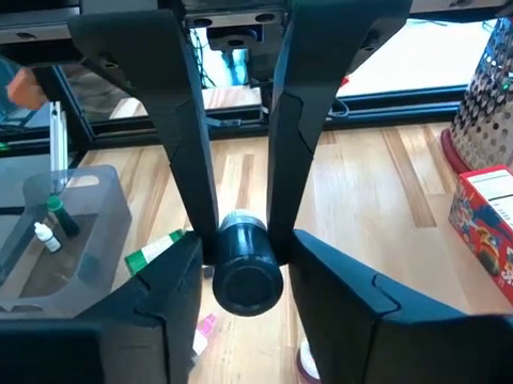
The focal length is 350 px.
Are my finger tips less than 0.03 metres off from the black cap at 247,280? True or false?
True.
